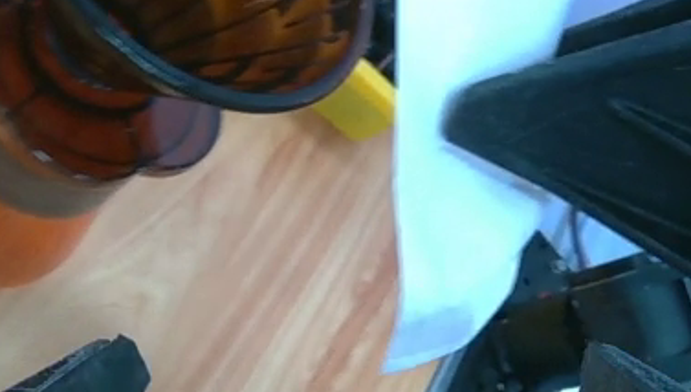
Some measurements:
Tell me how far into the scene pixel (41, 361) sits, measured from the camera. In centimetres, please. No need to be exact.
approximately 34 centimetres
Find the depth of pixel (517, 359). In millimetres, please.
approximately 504 millimetres
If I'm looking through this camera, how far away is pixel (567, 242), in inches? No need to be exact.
approximately 24 inches
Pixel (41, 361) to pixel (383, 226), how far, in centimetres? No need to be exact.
approximately 23 centimetres
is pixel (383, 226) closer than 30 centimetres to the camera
no
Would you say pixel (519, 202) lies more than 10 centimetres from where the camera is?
yes
